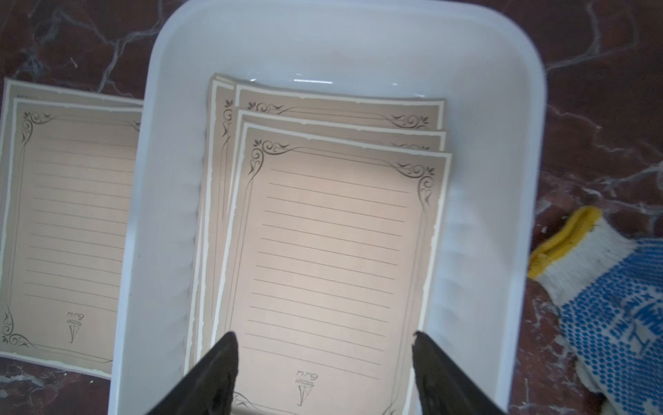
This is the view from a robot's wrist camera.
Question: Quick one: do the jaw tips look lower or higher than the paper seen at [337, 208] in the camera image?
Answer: lower

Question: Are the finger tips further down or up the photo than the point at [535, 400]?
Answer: up

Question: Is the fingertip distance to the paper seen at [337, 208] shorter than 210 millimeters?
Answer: yep

